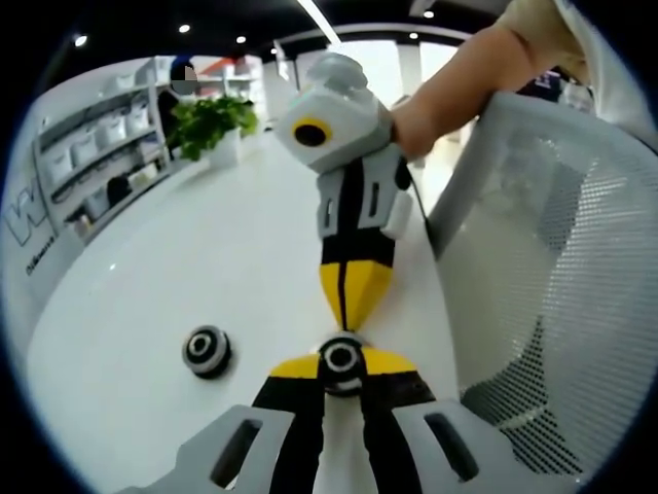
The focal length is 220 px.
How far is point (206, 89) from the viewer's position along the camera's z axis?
2.156 meters

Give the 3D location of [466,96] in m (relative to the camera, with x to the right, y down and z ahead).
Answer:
(0.132, -0.161, 0.151)

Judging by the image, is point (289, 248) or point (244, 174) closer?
point (289, 248)

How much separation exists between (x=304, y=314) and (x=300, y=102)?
152mm

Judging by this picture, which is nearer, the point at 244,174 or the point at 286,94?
the point at 244,174

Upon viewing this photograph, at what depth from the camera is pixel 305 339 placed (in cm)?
15.4

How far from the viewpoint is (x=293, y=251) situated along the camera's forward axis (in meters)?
0.238

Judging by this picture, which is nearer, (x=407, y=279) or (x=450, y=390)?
(x=450, y=390)

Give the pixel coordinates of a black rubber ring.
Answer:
(341, 362)

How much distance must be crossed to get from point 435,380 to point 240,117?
0.836 meters

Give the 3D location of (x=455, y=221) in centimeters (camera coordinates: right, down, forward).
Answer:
(13.7, -3.8, 22.6)

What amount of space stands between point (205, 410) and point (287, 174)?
46.5cm

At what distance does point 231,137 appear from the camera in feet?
2.078

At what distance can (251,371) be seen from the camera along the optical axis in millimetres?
135

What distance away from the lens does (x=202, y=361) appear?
0.121 metres

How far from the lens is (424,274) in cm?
19.1

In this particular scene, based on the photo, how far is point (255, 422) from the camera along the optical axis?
2.08 inches

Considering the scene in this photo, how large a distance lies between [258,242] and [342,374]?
199 millimetres
